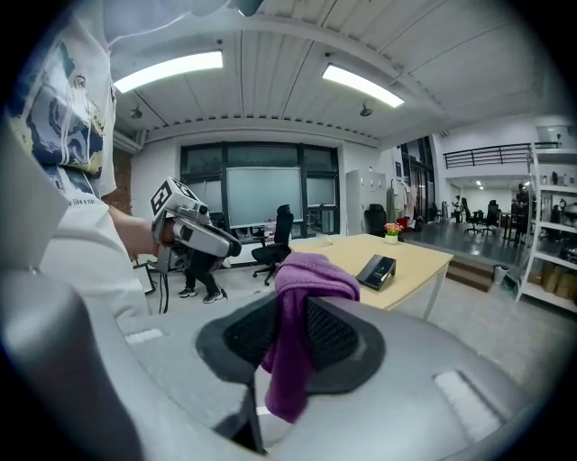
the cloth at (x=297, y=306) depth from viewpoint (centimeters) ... 9.3
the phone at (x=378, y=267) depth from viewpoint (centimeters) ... 55.7
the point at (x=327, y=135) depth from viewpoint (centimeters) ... 252.6
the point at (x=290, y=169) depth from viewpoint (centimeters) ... 281.4
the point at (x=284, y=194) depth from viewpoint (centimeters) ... 283.6
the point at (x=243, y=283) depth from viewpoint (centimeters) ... 187.1
